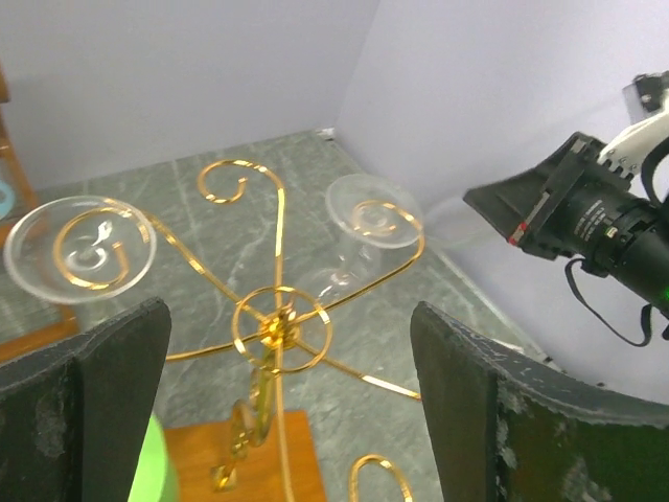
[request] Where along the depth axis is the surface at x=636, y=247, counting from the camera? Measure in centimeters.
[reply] 31.7
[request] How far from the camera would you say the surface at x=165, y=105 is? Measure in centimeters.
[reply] 69.3
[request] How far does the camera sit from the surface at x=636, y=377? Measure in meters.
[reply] 0.708
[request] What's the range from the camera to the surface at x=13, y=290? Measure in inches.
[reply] 21.2
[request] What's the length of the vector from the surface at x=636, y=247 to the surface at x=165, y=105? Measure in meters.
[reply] 0.644
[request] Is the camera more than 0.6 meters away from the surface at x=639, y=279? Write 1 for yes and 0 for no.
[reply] 0
